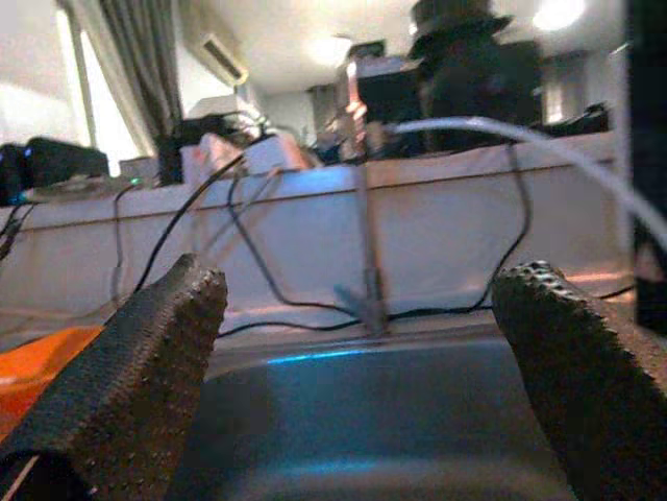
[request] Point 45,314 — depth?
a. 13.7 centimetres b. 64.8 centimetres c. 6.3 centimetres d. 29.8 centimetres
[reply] b
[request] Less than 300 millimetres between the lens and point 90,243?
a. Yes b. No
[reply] b
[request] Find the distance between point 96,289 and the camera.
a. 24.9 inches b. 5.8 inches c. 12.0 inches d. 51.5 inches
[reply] a
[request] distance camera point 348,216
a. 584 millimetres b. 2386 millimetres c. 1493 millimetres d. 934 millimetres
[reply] a
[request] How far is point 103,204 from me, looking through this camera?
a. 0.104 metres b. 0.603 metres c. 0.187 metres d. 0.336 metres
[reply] b
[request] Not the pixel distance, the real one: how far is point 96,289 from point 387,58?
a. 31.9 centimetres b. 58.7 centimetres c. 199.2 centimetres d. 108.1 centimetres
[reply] b
